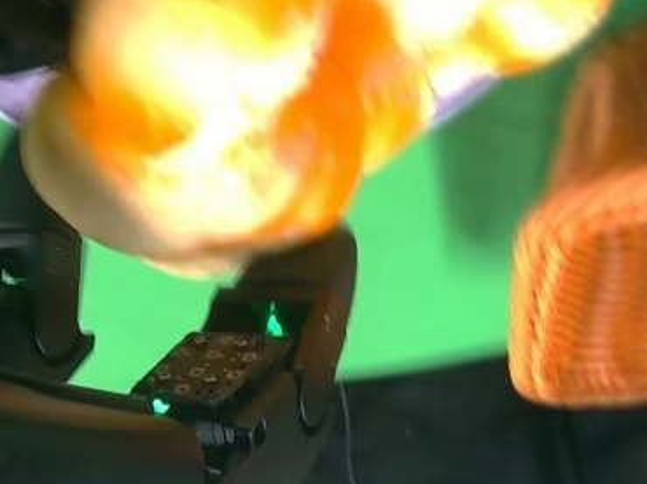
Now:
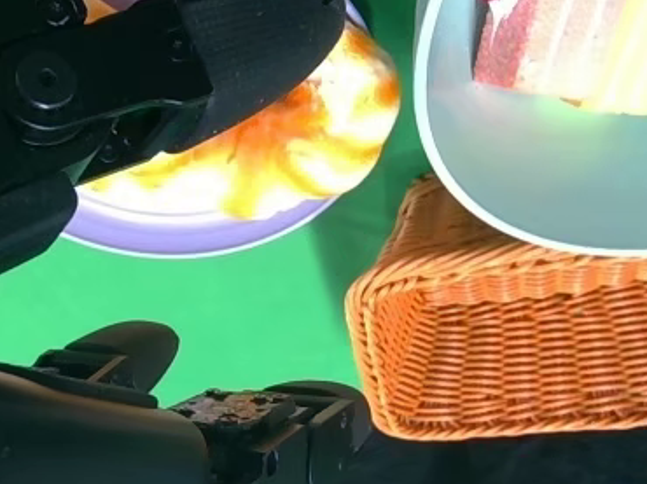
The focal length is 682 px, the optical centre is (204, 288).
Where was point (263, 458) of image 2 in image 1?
on the gripper
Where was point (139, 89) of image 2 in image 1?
moved
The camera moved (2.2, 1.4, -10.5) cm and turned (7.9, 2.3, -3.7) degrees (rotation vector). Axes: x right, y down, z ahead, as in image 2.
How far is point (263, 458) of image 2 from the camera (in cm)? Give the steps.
Same point in image 1: it moves with the camera, so can't triangulate
Estimated depth ~ 10.2 cm
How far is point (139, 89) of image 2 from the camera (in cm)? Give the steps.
Same point in image 1: it moved, so can't triangulate
Estimated depth ~ 8.3 cm
